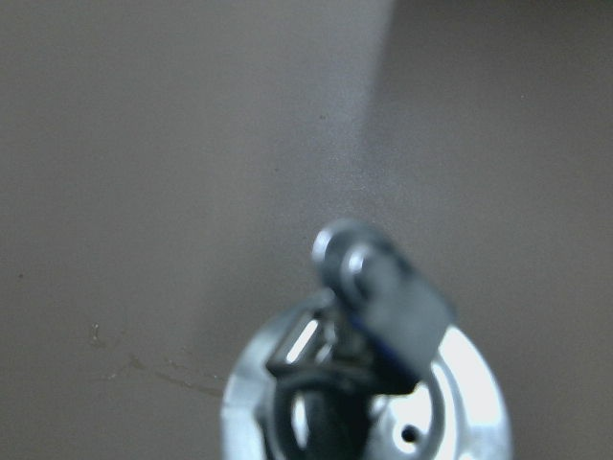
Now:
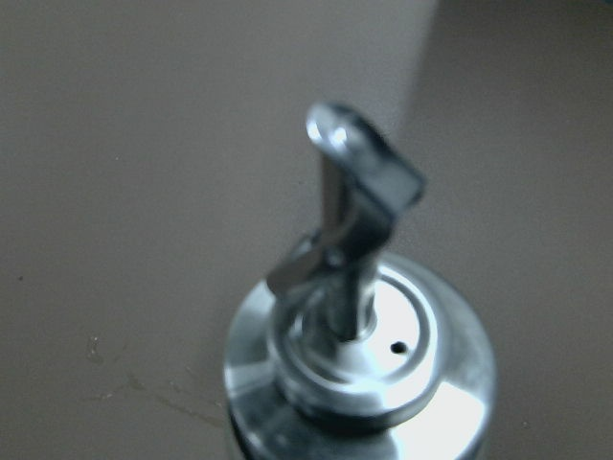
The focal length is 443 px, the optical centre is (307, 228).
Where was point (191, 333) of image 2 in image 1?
[184, 315]
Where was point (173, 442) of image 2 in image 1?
[176, 412]
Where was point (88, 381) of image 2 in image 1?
[93, 365]
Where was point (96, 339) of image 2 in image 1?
[96, 326]
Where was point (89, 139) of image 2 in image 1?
[73, 140]
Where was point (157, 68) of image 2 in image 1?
[132, 67]
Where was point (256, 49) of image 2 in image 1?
[226, 43]
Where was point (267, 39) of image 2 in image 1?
[236, 33]
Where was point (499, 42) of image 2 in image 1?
[456, 24]
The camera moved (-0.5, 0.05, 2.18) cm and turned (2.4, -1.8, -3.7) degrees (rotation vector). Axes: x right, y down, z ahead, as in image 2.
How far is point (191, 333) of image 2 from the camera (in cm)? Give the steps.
Same point in image 1: (184, 315)
Lens distortion: small
With the camera's turn undone = (184, 315) rotated by (-2.4, 1.8, 3.7) degrees = (192, 326)
Parallax in y = 326 − 333 = -7 px, too small to triangulate
Depth ≈ 24.2 cm
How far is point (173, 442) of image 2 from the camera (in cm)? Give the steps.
Same point in image 1: (176, 412)
Lens distortion: small
With the camera's turn undone = (176, 412) rotated by (-2.4, 1.8, 3.7) degrees = (177, 424)
Parallax in y = 424 − 442 = -18 px
Pixels from centre = 424 − 228 = 196 px
Depth = (focal length × move down − pixels from centre × move ahead) / parallax = (443 × 0.05 − 196 × 2.18) / (-18) = (22.15 − 427.28) / (-18) = -405.13 / (-18) = 22.5 cm
